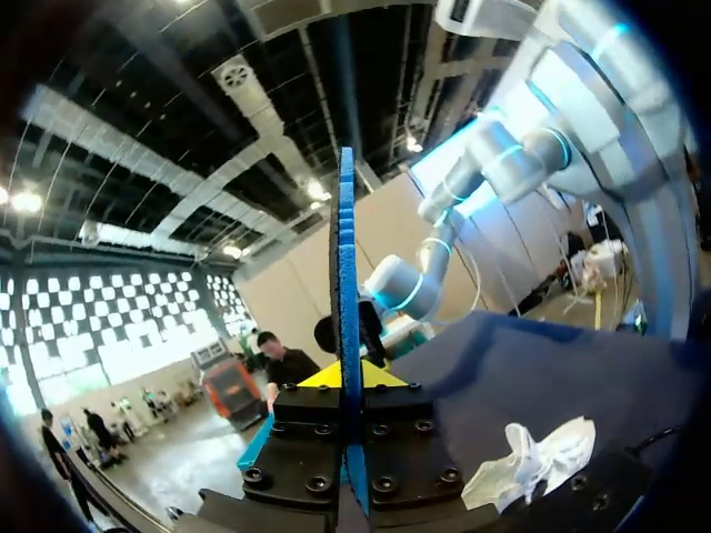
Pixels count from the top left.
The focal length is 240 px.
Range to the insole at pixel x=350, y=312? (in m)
It's 0.082 m away.
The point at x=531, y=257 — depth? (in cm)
207.3 cm from the camera.
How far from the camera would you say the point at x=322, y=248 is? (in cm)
About 248.4 cm from the camera.
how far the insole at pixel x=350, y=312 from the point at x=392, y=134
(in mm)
The distance is about 6873 mm.
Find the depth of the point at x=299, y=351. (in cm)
Close to 205.6 cm.
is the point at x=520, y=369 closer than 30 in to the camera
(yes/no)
Yes
